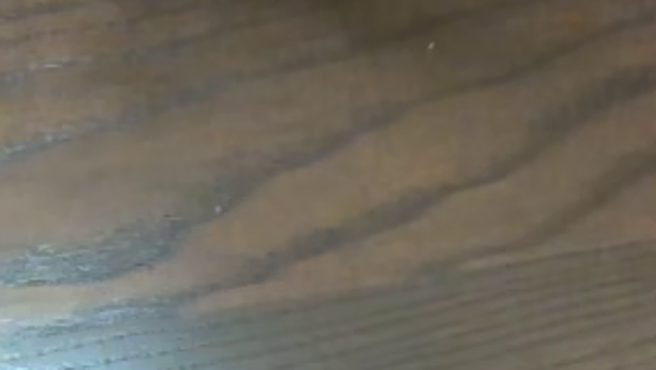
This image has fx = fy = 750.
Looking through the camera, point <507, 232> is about 0.215m away.
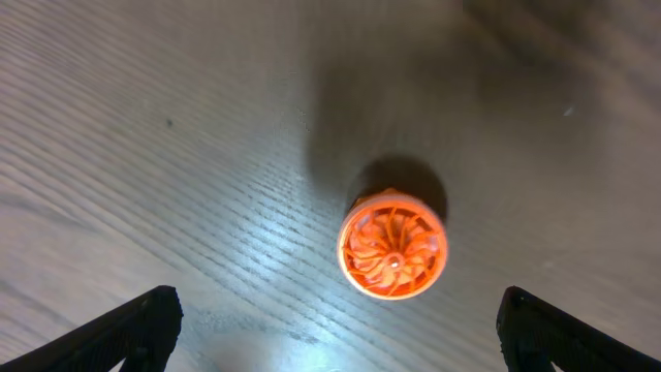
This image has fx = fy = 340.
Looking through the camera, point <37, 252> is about 0.199m away.
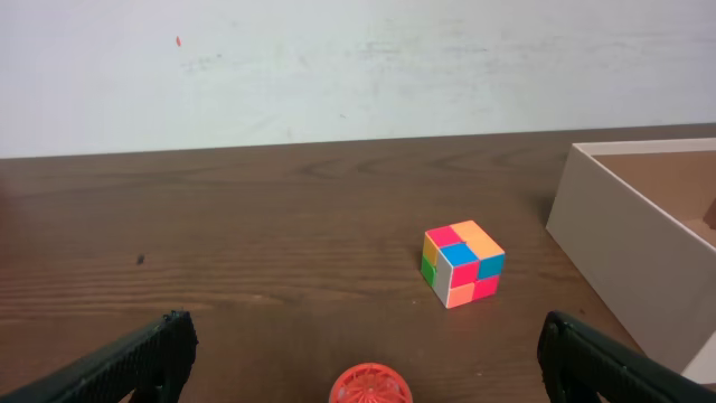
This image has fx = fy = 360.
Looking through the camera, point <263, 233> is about 0.408m away.
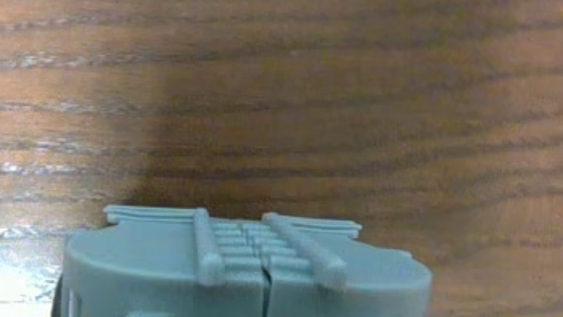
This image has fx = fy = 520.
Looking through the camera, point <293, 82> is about 0.123m away.
